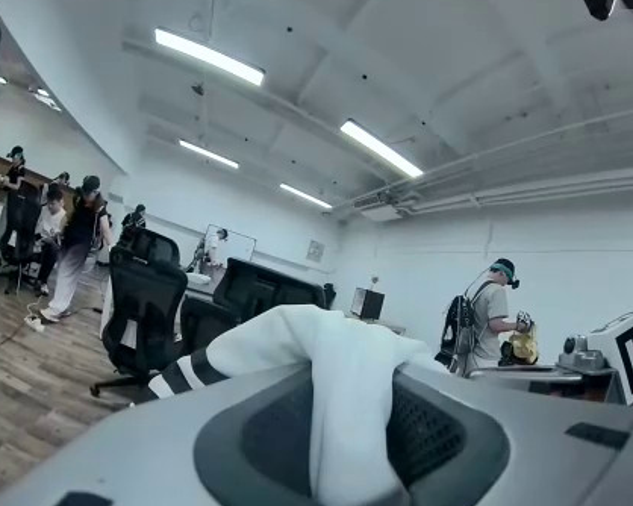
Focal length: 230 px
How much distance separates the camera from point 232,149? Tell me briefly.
The depth of point 232,149 is 189.9 inches.
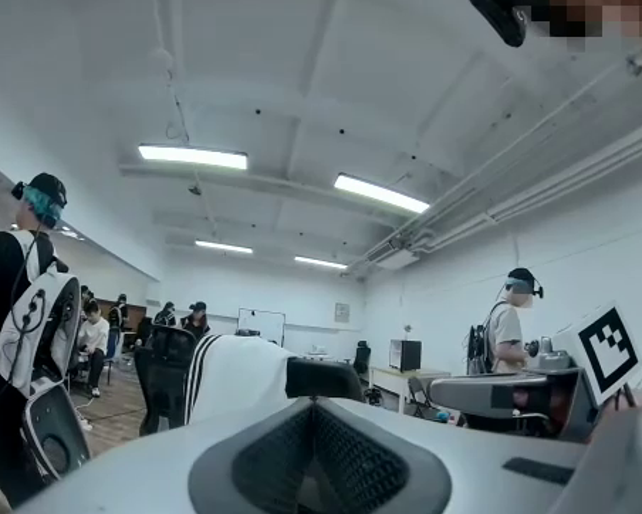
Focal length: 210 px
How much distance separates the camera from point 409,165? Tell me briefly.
The depth of point 409,165 is 124.4 inches.
